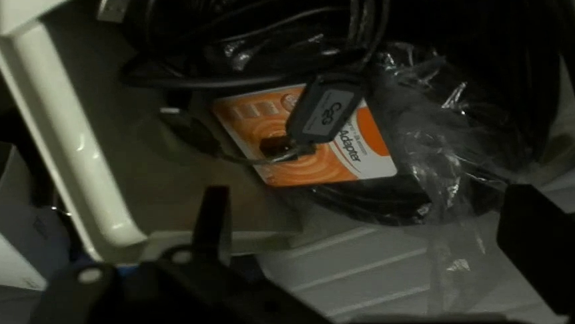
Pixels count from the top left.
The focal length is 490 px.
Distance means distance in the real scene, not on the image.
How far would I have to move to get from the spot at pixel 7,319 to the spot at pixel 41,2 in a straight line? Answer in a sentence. I'd say 31.8 cm.
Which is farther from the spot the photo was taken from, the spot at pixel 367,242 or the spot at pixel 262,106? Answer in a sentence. The spot at pixel 367,242 is further.
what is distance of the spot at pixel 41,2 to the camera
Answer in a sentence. I'd estimate 17.5 cm.
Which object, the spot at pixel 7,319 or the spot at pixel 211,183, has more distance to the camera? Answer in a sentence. The spot at pixel 7,319 lies farther out.
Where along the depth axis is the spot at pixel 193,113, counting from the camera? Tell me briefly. About 26.8 cm from the camera.
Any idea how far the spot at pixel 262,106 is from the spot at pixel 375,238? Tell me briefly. Around 16.2 cm, point to point.
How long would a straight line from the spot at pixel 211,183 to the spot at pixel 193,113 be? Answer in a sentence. My estimate is 4.1 cm.
